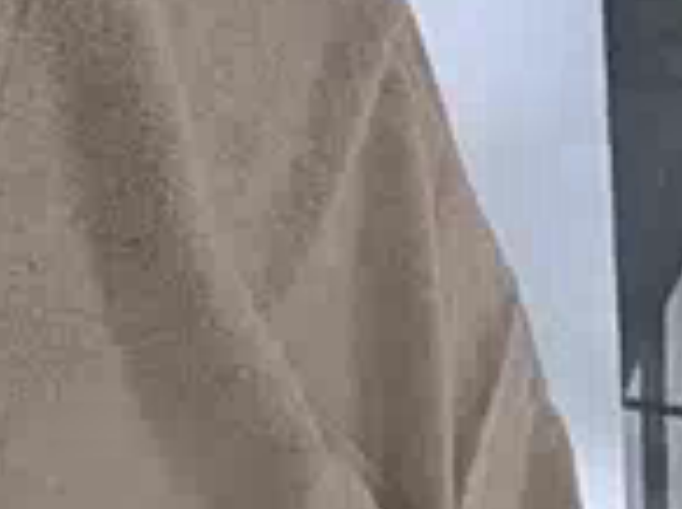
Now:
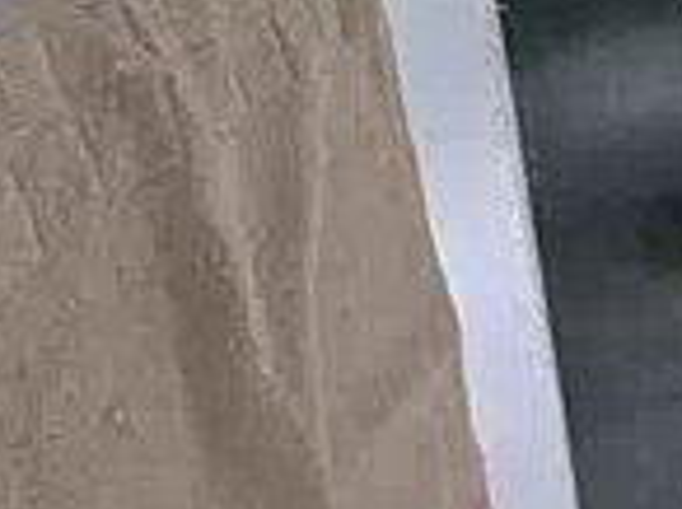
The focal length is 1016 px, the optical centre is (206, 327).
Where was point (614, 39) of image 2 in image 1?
out of view
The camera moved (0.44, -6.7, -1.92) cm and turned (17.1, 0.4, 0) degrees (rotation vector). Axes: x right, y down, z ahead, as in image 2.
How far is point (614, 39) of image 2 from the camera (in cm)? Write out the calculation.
Match in image 1: out of view, so can't triangulate
Depth ≈ 412.3 cm
